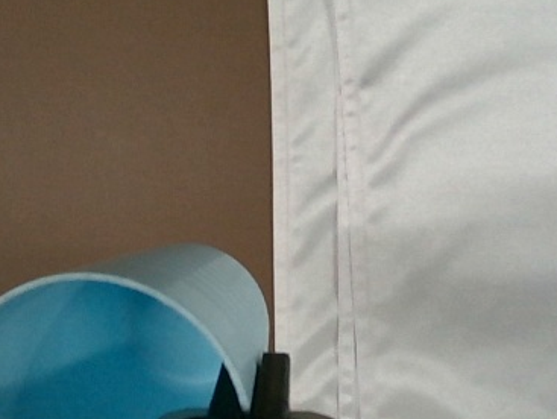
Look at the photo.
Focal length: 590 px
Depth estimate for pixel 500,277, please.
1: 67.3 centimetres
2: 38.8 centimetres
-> 2
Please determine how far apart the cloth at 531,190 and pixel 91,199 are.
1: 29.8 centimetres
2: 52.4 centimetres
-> 1
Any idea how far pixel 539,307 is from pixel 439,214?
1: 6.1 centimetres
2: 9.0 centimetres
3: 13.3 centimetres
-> 2
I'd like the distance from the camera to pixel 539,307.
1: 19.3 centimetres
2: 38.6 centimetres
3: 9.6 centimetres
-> 2
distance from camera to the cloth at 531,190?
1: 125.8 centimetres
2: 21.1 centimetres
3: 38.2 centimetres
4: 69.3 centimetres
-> 3
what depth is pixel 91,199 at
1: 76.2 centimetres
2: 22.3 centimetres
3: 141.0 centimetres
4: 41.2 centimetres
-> 4
